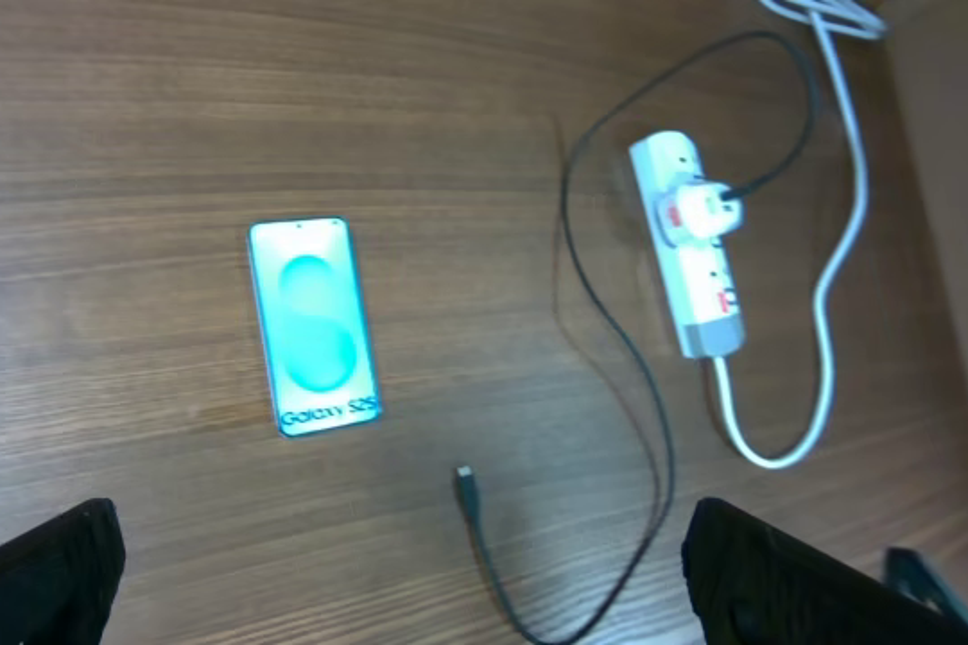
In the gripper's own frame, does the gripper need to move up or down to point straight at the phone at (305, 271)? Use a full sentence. For pointing at the phone at (305, 271), the required vertical shift in the end effector's frame is down.
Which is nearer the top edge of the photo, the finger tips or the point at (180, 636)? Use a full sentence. The finger tips are nearer the top of the photo than the point at (180, 636).
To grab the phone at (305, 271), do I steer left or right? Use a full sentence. Aligning the TCP with the phone at (305, 271) requires a shift to the left.
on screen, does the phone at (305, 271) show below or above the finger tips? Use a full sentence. In the image, the phone at (305, 271) is above the finger tips.
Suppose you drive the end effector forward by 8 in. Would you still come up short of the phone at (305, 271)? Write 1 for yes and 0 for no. 1
